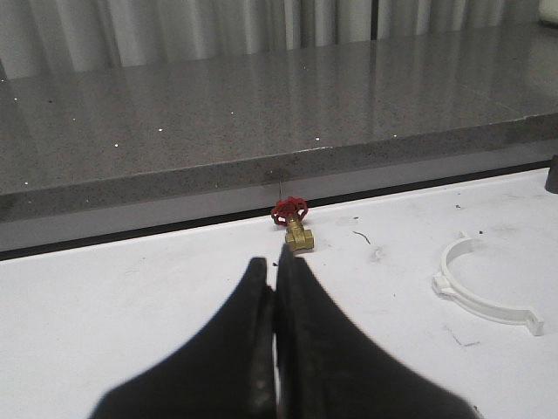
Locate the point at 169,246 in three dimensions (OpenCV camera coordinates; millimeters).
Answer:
(-150, 77, 582)

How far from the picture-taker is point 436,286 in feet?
1.558

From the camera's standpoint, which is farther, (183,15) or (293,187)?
(183,15)

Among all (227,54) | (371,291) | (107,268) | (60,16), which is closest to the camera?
(371,291)

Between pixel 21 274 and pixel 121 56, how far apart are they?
0.710 metres

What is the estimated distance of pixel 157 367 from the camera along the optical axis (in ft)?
0.225

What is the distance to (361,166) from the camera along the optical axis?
0.624m

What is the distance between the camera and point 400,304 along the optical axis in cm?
46.4

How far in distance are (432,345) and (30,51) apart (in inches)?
43.50

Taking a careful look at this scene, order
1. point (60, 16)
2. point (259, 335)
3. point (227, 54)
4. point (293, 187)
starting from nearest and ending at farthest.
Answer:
point (259, 335) → point (293, 187) → point (60, 16) → point (227, 54)

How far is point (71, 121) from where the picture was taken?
0.763 meters

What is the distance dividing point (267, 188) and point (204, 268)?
0.150m

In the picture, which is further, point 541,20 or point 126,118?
point 541,20

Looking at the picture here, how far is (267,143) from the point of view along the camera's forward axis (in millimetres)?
628

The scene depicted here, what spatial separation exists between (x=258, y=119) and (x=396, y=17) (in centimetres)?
70.2

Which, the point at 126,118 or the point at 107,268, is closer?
the point at 107,268

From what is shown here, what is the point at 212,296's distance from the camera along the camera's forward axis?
49.3 centimetres

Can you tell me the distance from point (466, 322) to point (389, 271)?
0.101 metres

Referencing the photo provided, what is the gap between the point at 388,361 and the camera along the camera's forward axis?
0.234 ft

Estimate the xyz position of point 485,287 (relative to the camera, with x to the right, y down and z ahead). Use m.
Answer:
(0.228, 0.108, 0.477)

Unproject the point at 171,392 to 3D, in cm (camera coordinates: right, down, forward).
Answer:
(-1.5, 2.9, 6.1)

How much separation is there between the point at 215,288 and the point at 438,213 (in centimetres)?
32.9

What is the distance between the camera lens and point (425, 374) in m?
0.389
